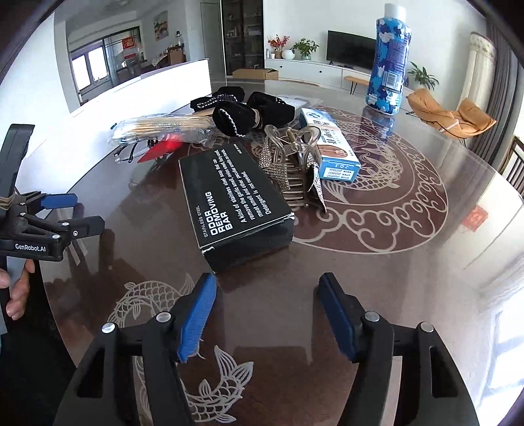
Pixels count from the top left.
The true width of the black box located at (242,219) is 5.8 cm.
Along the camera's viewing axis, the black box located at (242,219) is 11.6 cm out.
